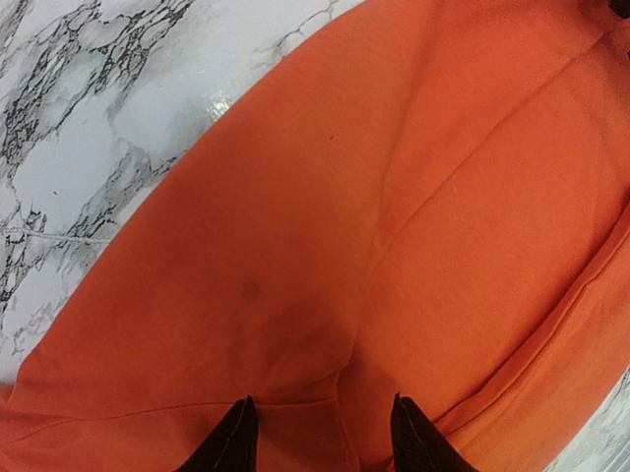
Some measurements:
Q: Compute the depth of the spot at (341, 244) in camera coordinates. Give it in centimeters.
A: 10.6 centimeters
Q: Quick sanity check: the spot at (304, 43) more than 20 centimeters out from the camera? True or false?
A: false
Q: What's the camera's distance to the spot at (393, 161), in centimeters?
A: 10.8 centimeters
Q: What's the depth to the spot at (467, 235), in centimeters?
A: 11.5 centimeters
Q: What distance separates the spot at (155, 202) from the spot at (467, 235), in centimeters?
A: 11.1 centimeters
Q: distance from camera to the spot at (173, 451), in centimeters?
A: 10.3 centimeters
